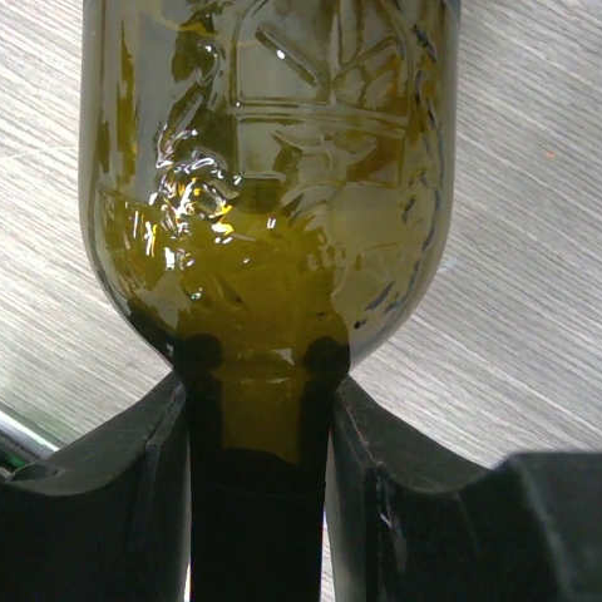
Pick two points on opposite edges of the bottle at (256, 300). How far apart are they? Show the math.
True span ≈ 6.4 cm
Opposite edges: (112, 300), (418, 300)
Span in the image = 418 - 112 = 306 px
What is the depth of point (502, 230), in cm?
20.8
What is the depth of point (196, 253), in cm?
9.9
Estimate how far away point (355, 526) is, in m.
0.085
